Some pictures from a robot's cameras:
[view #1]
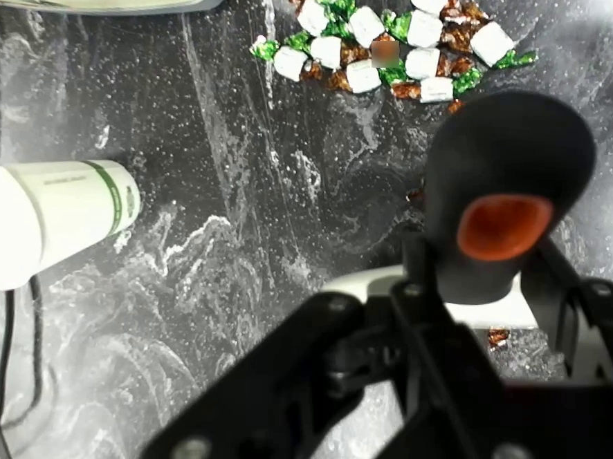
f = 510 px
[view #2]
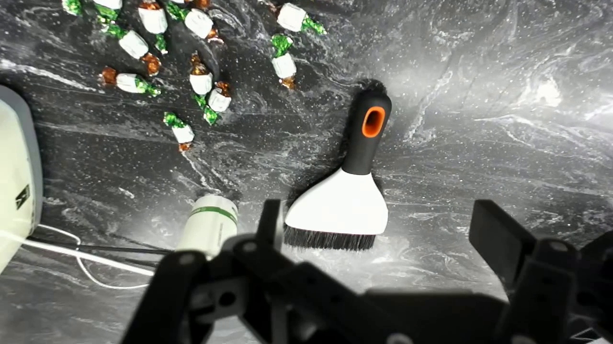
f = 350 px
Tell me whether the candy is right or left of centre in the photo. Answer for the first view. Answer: right
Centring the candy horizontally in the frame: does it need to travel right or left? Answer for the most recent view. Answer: right
